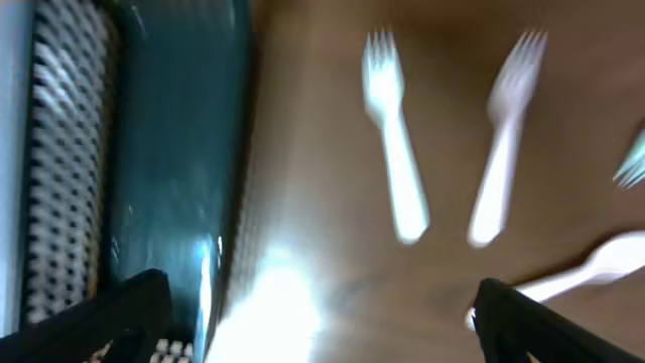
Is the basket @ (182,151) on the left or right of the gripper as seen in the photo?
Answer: Left.
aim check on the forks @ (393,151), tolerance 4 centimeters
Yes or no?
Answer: No.
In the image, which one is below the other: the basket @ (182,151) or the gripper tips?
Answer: The gripper tips.
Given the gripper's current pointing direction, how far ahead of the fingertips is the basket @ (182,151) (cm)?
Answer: 18.2 centimeters.
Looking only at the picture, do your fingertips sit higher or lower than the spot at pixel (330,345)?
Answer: Higher.
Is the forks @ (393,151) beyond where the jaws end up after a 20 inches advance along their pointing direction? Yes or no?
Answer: No.
